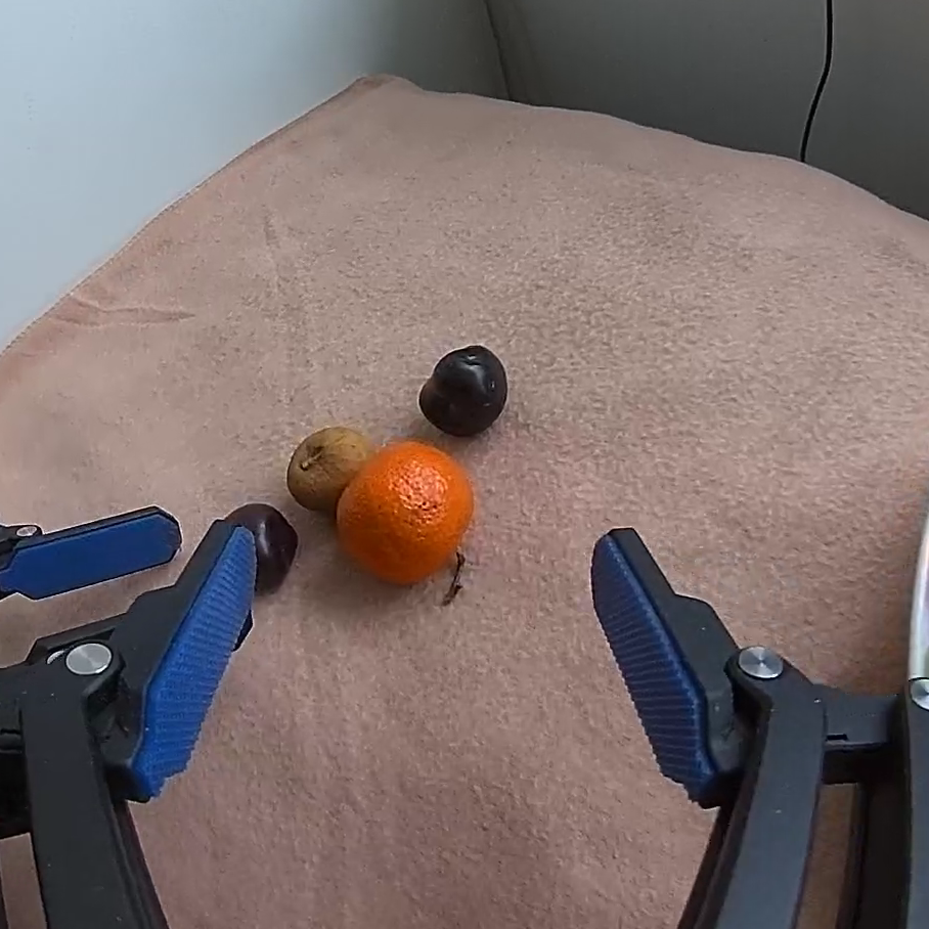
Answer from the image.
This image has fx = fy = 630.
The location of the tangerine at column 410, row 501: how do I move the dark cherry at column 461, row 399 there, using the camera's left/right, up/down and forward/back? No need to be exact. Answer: 1 cm to the left, then 2 cm down, then 3 cm back
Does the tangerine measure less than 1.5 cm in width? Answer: no
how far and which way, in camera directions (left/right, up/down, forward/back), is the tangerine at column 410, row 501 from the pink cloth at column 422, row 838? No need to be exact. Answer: 0 cm to the left, then 8 cm up, then 3 cm forward
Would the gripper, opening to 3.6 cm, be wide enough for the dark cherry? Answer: yes
